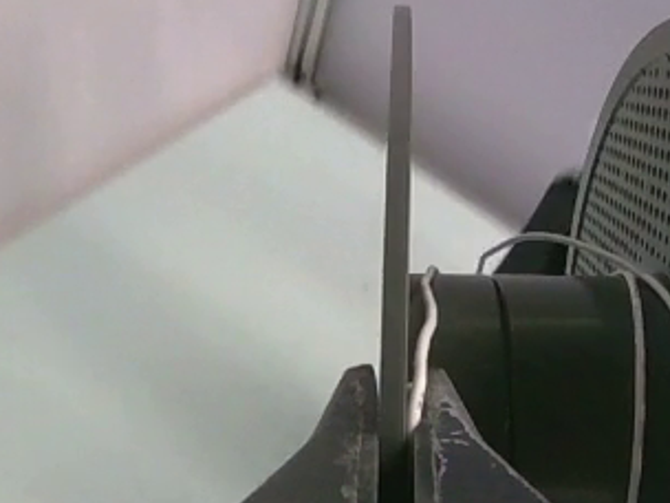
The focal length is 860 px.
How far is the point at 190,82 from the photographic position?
0.84 metres

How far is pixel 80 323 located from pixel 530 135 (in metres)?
0.48

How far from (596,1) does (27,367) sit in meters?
0.57

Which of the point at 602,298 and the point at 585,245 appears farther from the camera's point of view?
the point at 585,245

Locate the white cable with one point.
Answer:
(640, 409)

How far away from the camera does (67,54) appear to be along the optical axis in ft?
2.19

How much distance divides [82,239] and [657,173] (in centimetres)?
61.4

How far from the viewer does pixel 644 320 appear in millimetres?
188

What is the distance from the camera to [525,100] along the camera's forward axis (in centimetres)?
86.5

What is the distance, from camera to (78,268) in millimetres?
718

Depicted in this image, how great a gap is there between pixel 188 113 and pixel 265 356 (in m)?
0.29

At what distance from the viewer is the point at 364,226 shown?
2.719ft

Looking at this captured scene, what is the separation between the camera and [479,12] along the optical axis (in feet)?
2.78

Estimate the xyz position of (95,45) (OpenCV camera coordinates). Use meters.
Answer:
(-0.184, -0.159, 0.689)

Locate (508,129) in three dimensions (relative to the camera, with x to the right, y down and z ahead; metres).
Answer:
(0.182, -0.128, 0.896)

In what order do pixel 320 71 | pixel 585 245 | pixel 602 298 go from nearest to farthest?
pixel 602 298 → pixel 585 245 → pixel 320 71

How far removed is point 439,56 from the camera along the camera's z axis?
898mm

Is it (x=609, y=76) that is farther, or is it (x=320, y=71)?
(x=320, y=71)
